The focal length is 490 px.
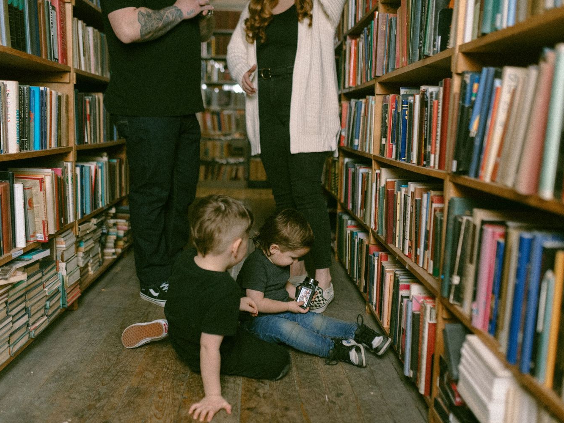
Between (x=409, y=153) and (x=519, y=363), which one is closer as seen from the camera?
(x=519, y=363)

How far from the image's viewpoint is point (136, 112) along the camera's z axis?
79.4 inches

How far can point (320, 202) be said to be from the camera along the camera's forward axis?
2.19 meters

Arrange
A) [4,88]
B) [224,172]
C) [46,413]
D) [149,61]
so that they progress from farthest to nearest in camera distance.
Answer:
[224,172] > [149,61] > [4,88] > [46,413]

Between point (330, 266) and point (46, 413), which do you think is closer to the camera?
point (46, 413)

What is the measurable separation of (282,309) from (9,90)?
1.21 m

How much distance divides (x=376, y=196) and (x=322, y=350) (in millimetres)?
708

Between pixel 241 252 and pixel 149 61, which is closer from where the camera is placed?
pixel 241 252

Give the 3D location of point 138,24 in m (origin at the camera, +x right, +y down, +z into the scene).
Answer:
(-0.55, -0.72, 1.88)

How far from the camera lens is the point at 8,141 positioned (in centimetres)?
166

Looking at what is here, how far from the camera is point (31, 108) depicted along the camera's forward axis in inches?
72.1

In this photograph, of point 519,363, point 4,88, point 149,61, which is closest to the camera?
point 519,363

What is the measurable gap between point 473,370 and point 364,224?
133 cm

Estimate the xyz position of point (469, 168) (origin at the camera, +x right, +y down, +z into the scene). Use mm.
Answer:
(433, -99, 1132)

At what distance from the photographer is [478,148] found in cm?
109

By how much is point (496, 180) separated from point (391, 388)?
81 cm

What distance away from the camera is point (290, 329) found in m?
1.75

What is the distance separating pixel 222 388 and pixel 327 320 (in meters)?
0.52

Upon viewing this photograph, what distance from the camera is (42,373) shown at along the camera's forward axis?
1591 millimetres

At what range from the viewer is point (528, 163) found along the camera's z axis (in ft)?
2.85

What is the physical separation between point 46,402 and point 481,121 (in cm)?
139

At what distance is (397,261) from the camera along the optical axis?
1.95 metres

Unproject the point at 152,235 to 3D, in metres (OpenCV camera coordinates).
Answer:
(-0.57, 0.11, 2.16)
